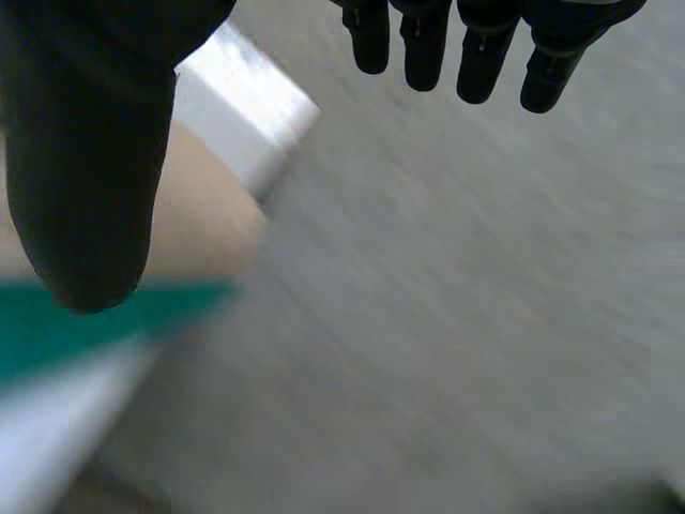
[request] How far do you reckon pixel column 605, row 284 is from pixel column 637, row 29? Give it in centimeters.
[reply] around 38.2 cm
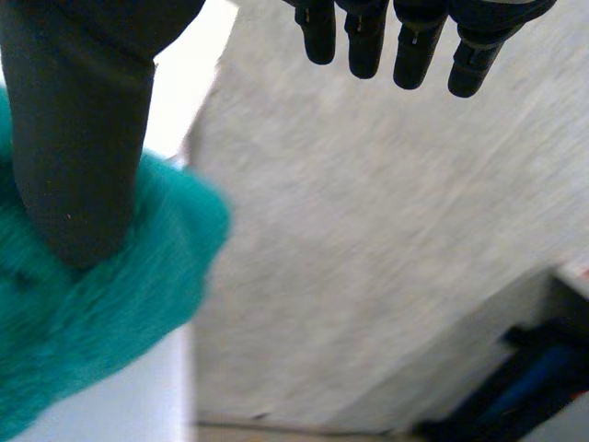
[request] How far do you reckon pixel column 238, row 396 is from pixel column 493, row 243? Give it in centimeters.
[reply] around 73.4 cm
